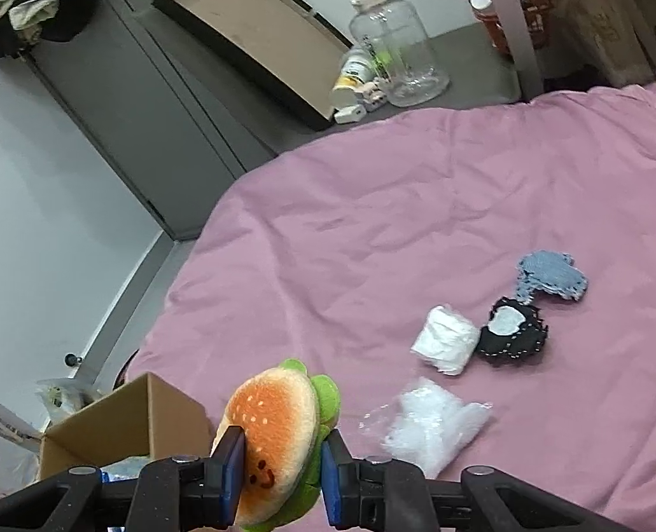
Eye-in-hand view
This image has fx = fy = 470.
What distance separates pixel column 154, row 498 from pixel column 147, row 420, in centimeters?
About 37.0 centimeters, straight-line.
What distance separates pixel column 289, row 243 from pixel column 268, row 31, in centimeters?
About 57.0 centimeters, straight-line.
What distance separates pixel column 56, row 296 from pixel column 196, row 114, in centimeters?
About 72.7 centimeters, straight-line.
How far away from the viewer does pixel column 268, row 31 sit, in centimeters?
About 89.6 centimeters.
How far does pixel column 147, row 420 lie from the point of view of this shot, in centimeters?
The camera is 40.2 centimeters from pixel column 147, row 420.
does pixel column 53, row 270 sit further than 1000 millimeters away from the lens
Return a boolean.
true
